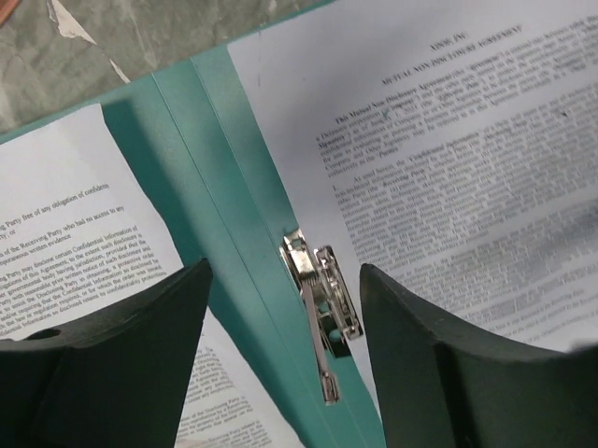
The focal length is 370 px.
the depth at the spot at (143, 347)?
Answer:
That's 8.7 cm.
In terms of distance to the camera, which is greater: the spot at (116, 308) or the spot at (284, 183)?
Answer:
the spot at (284, 183)
The spot at (190, 315) from the spot at (198, 299), distance?
Answer:
Around 1.1 cm.
